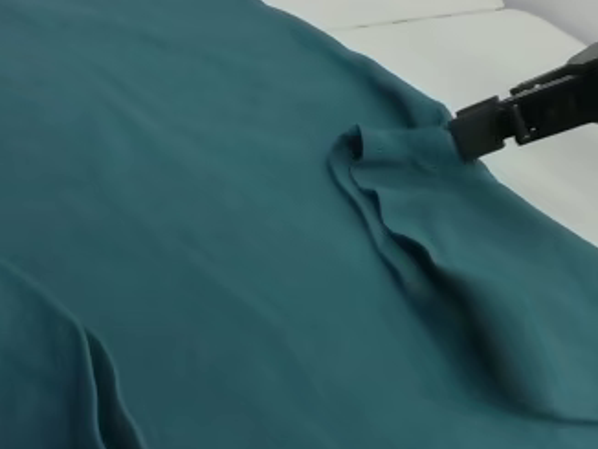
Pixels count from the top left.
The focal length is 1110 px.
[INFO] depth to the surface at (x=446, y=178): 55 cm.
[INFO] depth to the surface at (x=465, y=198): 53 cm.
[INFO] depth to the surface at (x=202, y=365): 36 cm.
[INFO] depth to the surface at (x=441, y=33): 73 cm.
[INFO] depth to the surface at (x=369, y=167): 53 cm.
[INFO] depth to the surface at (x=534, y=292): 49 cm.
[INFO] spatial distance the surface at (x=534, y=292) to the surface at (x=465, y=198): 7 cm.
[INFO] the surface at (x=112, y=255) depth: 39 cm.
